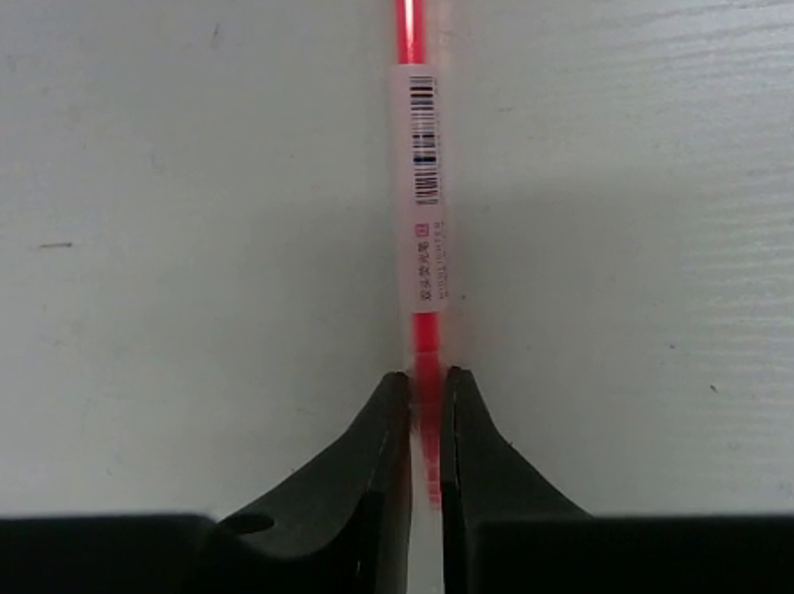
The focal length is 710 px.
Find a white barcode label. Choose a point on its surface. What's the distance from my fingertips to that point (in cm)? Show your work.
Where the fingertips would meet: at (432, 388), depth ≈ 14.9 cm
White barcode label: at (421, 210), depth ≈ 14.4 cm
Forward = object depth − fingertip depth = 14.4 − 14.9 = -0.5 cm
Right of the fingertips ≈ -0.2 cm
Down from the fingertips ≈ -3.7 cm
Total distance = √(forward² + right² + down²) = √((-0.5)² + (-0.2)² + (-3.7)²) = 3.7 cm
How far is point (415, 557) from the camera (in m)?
0.04
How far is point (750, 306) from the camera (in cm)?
13.4
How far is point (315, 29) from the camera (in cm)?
14.4
